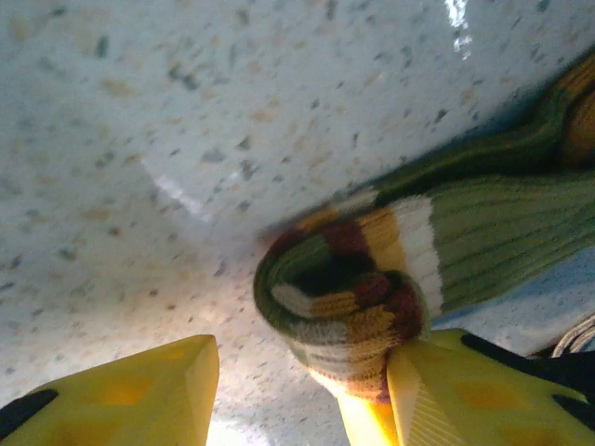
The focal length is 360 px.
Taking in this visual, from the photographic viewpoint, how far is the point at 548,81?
8.4 cm

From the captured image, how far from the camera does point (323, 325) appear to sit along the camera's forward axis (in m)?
0.088

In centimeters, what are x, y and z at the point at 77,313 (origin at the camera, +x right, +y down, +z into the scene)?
(-5.3, 2.2, 8.6)

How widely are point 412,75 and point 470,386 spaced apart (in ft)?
0.202

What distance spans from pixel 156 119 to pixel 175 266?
0.038 metres

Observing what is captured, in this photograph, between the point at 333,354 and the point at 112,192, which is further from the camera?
the point at 333,354

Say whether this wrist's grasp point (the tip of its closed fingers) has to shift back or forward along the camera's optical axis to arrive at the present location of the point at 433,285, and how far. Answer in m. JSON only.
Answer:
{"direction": "forward", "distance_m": 0.029}

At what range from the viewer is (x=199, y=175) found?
0.071 metres

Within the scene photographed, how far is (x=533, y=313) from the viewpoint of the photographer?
0.210 metres

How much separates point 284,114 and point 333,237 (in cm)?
3.4

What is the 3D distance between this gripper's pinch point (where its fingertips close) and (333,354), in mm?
9

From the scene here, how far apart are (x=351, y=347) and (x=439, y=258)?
45mm

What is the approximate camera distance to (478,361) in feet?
0.243

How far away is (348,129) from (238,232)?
34 mm

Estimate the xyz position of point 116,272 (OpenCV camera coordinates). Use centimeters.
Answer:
(-4.1, 1.1, 8.1)

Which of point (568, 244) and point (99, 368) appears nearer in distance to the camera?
point (99, 368)

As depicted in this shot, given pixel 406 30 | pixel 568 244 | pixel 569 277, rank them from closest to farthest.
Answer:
pixel 406 30
pixel 568 244
pixel 569 277

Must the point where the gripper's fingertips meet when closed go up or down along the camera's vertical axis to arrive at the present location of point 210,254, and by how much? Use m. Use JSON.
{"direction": "up", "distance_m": 0.027}

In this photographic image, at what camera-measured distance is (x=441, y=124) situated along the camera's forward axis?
0.082m

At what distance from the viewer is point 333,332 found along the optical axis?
87 millimetres

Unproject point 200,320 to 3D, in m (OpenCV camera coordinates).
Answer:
(-0.028, 0.028, 0.105)

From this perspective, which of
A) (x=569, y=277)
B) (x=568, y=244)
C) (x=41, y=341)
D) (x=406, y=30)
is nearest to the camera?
(x=406, y=30)

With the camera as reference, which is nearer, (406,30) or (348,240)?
(406,30)

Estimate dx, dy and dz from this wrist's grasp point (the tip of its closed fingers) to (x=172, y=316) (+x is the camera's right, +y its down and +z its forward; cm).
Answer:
(-3.6, -0.8, 0.6)

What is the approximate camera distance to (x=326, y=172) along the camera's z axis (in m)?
0.081

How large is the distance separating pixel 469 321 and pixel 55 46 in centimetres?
19.5

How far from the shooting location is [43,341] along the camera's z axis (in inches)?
3.51
